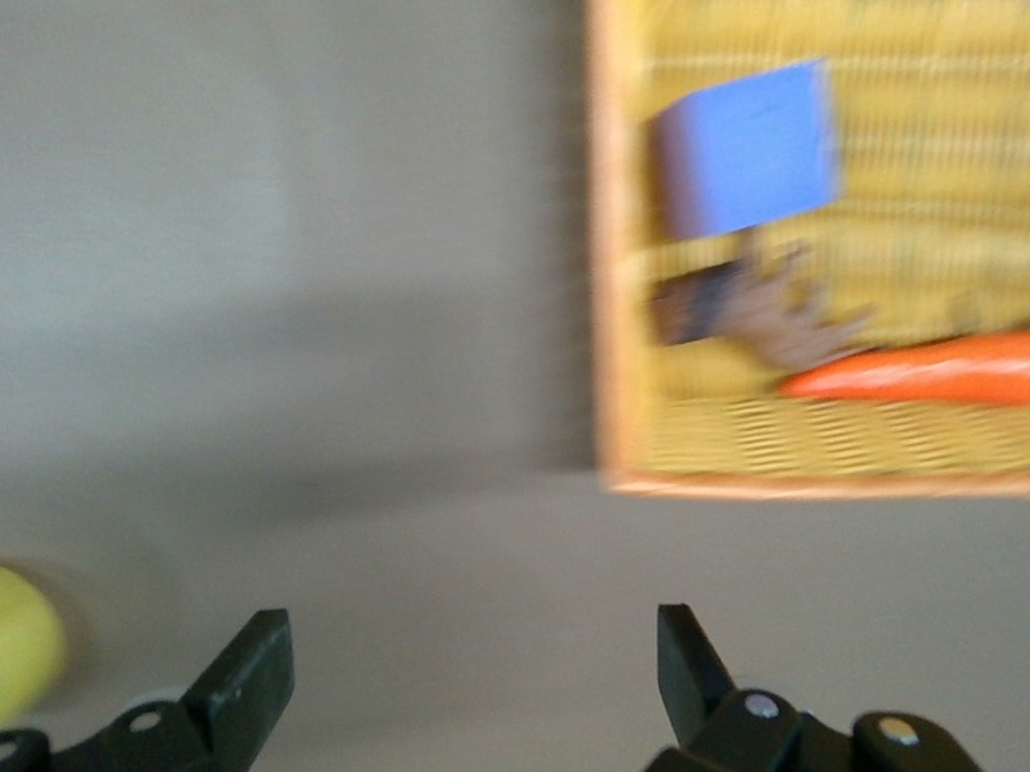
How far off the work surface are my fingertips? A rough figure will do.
0.20 m
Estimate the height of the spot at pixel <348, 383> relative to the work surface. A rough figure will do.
0.00 m
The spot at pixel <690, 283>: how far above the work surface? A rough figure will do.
0.02 m
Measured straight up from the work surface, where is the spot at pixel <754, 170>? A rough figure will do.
0.06 m
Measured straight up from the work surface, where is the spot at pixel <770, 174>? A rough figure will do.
0.06 m
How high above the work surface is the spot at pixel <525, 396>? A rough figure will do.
0.00 m
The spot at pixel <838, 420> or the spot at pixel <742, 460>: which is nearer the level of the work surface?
the spot at pixel <838, 420>
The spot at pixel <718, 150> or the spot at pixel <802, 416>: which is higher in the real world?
the spot at pixel <718, 150>
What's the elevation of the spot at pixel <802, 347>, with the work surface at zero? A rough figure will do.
0.02 m
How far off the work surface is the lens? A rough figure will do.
0.35 m
